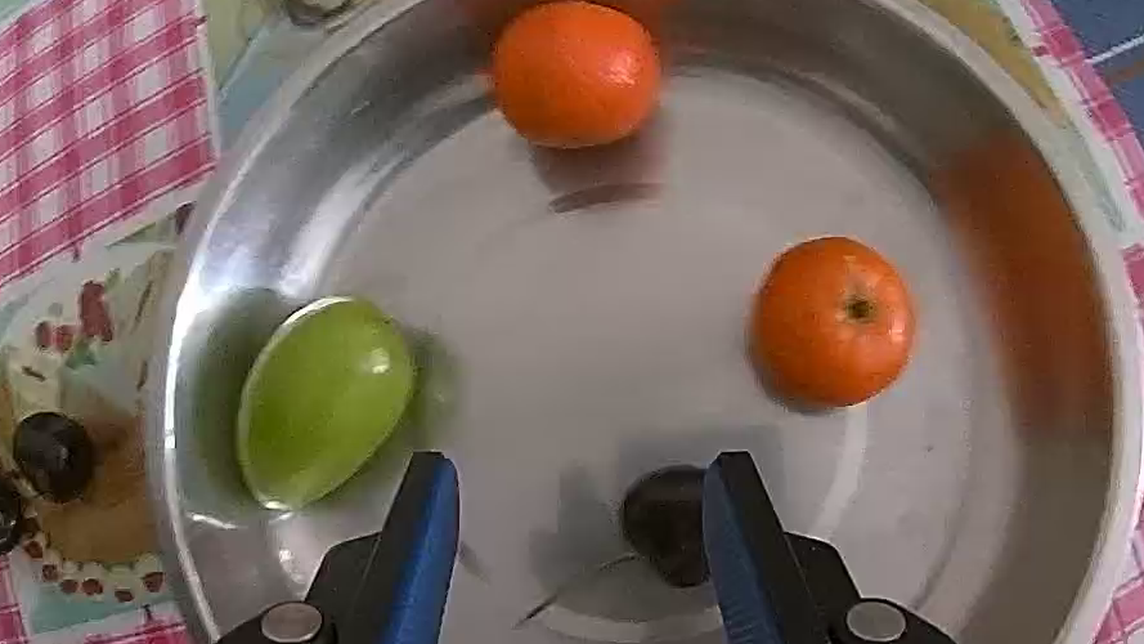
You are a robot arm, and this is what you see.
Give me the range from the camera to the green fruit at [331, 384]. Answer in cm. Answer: 17
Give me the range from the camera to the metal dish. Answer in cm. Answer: 20
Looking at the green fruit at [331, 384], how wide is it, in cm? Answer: 4
